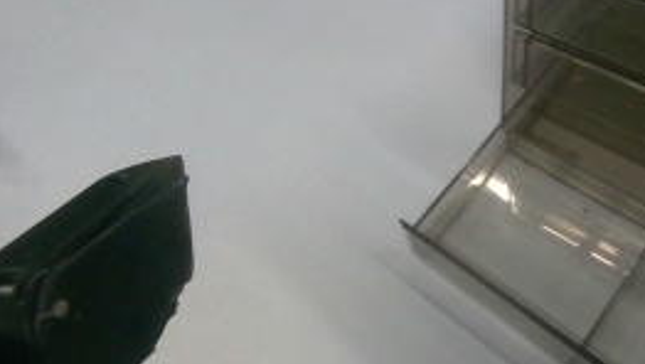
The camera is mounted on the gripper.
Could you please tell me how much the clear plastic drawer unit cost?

Sorry, the photo can't show its price

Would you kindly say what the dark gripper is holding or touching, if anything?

Nothing that can be seen

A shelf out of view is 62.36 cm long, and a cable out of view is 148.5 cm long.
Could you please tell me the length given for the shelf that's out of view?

The shelf's length is given as 62.36 cm.

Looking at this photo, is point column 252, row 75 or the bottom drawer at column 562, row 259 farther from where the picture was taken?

Point column 252, row 75.

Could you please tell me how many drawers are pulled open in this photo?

One drawer

